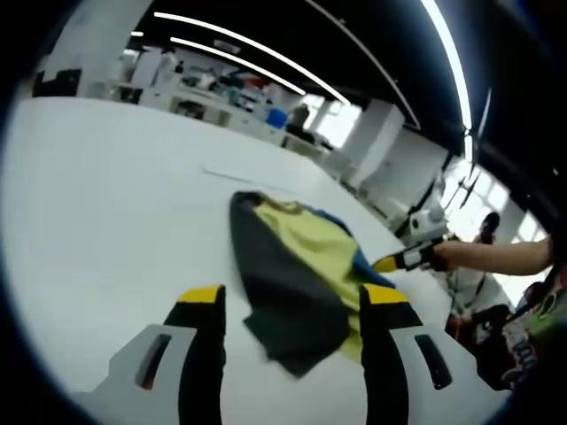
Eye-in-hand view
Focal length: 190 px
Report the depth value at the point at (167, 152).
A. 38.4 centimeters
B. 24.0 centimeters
A.
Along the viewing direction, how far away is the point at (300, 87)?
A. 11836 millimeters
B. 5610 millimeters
B.
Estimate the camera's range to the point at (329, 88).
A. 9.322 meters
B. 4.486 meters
B.
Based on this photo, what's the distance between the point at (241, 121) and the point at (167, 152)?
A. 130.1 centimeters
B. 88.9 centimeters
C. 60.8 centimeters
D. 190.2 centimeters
D.
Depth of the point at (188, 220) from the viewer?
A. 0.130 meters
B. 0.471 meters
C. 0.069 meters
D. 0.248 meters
D.
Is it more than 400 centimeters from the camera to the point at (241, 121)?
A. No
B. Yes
A.
